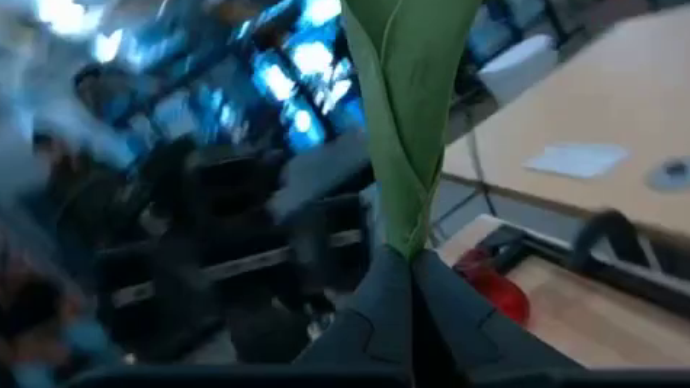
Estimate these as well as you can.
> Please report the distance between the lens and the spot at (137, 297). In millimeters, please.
305
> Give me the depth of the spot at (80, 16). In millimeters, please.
3833
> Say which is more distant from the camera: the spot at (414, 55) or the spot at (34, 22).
spot at (34, 22)
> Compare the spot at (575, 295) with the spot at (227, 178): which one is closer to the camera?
spot at (227, 178)
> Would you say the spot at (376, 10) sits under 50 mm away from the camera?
No.
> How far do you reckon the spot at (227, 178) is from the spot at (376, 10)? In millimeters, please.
263
